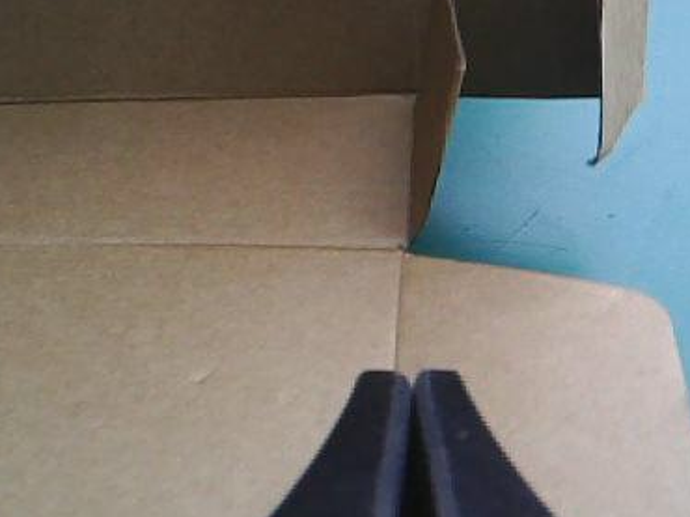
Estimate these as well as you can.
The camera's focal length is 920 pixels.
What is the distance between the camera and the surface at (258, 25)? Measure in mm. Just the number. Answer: 448
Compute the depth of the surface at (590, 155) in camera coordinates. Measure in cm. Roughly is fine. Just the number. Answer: 47
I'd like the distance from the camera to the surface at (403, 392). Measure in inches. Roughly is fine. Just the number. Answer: 4
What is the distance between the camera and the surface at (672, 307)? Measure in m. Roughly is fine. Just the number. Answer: 0.39
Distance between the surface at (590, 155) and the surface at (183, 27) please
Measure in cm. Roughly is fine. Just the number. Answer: 22
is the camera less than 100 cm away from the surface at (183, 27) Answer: Yep
